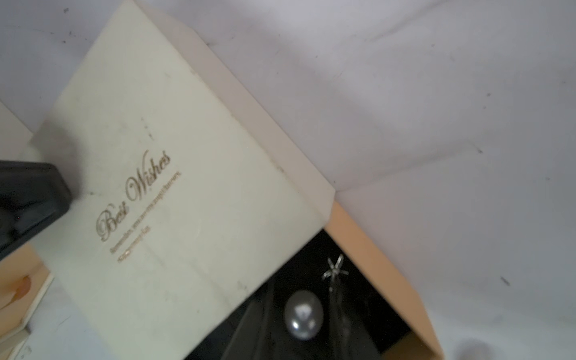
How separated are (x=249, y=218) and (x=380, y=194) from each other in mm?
54

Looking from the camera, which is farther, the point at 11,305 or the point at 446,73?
the point at 11,305

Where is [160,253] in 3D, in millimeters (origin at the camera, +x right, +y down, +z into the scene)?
(-42, 22, 95)

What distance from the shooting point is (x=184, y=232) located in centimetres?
9.1

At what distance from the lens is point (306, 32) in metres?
0.103

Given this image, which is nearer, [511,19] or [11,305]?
[511,19]

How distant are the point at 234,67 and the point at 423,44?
75mm

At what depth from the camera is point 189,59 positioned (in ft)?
0.278

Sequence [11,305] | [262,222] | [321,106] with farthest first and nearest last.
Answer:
[11,305] > [321,106] > [262,222]

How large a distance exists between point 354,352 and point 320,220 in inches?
1.19

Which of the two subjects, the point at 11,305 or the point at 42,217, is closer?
the point at 42,217

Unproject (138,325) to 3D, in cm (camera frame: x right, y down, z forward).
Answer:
(-5.1, 4.6, 10.2)

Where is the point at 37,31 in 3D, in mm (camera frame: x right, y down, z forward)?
(-125, -70, 134)

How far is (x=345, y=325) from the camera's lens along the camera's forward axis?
0.077 metres

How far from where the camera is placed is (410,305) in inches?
3.59

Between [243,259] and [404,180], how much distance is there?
0.215ft

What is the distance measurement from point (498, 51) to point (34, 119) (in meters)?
0.213

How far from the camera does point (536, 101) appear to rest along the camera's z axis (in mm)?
89

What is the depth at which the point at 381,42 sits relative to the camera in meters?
0.097

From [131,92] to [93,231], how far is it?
0.157ft

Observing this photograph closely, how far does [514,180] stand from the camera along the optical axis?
0.312 ft

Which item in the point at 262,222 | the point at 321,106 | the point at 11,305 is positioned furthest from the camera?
the point at 11,305

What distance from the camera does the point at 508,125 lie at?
0.092 metres
